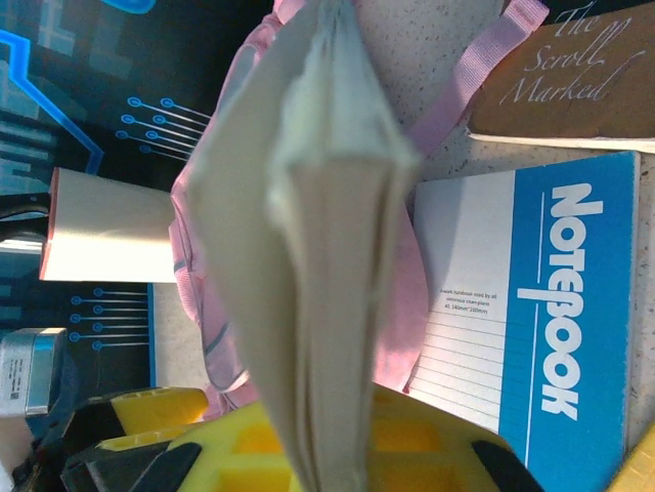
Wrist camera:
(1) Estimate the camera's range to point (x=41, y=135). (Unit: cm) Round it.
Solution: 58 cm
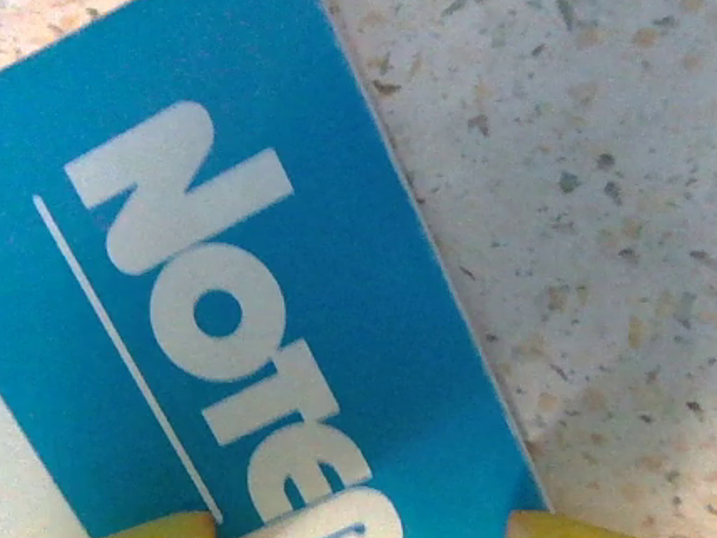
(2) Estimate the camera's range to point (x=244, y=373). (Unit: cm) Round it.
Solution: 9 cm
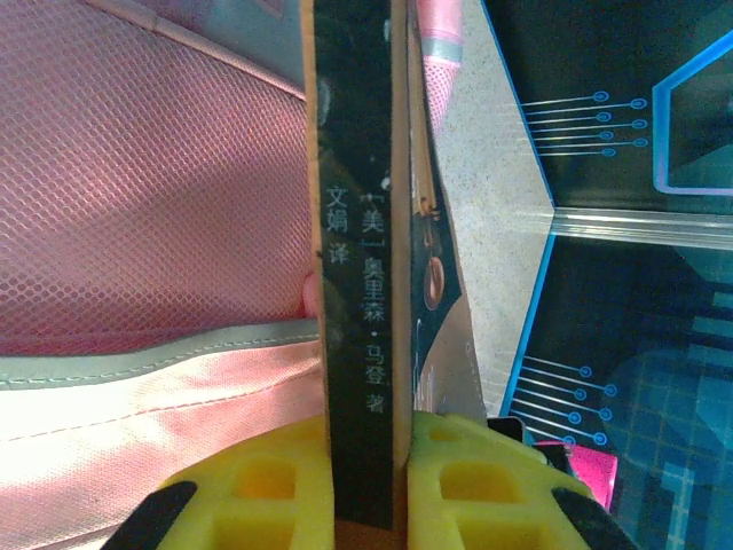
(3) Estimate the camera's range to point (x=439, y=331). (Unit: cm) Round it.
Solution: 13 cm
